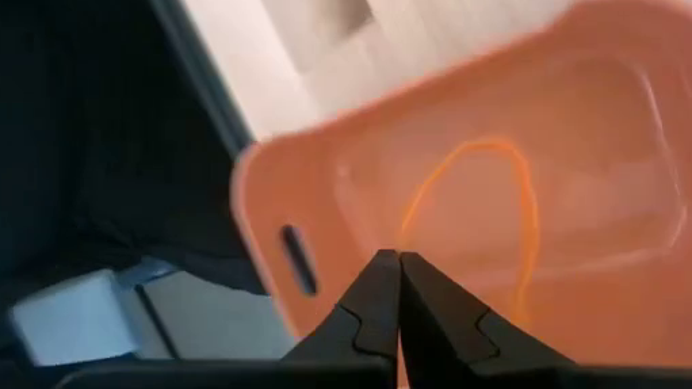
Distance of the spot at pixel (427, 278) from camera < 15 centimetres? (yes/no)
Yes
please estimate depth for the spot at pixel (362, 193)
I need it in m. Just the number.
0.206
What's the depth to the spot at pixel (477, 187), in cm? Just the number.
17.9
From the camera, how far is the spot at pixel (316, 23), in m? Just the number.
0.198
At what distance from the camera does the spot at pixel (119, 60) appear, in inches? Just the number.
10.8
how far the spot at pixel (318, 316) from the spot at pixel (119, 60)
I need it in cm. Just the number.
20.5
